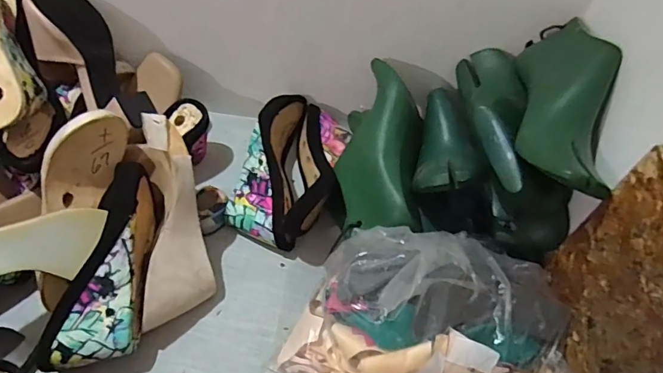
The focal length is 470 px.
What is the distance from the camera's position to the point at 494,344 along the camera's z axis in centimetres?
41.8

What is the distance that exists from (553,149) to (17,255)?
0.53 meters

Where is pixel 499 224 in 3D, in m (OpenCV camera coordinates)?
(0.181, 0.042, 0.519)

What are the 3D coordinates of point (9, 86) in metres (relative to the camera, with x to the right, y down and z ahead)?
(-0.341, -0.107, 0.474)

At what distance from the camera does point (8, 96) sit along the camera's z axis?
1.550 ft

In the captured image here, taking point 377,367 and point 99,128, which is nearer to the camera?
point 377,367

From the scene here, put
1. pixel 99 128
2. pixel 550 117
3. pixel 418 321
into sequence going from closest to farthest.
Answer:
pixel 418 321, pixel 550 117, pixel 99 128

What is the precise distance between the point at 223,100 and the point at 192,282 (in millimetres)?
318

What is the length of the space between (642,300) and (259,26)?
0.57 meters

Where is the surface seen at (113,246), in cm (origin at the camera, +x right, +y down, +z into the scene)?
(-22.8, 6.3, 46.8)

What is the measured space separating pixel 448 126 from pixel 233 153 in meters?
0.30

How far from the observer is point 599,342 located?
0.41 m

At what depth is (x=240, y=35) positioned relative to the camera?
69.7 cm

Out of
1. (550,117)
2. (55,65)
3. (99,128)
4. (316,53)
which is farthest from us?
(316,53)

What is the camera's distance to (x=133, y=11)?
639 mm

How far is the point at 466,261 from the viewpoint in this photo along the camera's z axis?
43.8 centimetres

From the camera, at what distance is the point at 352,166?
1.832ft

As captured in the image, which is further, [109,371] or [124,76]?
[124,76]

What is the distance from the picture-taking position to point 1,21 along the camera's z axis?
0.50 m

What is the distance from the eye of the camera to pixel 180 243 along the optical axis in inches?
19.95

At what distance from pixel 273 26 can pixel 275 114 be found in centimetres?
15.2

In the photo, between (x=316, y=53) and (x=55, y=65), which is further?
(x=316, y=53)

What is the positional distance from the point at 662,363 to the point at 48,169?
0.58 meters
